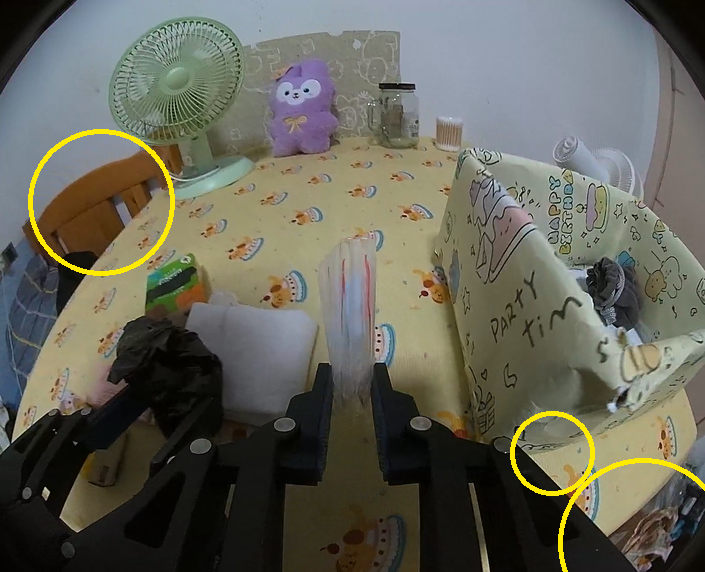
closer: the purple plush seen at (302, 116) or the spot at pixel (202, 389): the spot at pixel (202, 389)
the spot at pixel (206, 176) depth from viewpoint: 40.9 cm
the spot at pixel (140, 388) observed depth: 9.7 cm
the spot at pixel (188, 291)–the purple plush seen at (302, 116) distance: 42.4 cm
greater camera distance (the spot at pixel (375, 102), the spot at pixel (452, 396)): the spot at pixel (375, 102)
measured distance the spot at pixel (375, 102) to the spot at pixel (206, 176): 34.8 cm
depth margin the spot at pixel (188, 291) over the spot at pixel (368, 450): 6.5 cm
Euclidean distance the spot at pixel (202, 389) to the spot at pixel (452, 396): 13.0 cm
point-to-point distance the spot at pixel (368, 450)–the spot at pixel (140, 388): 11.9 cm
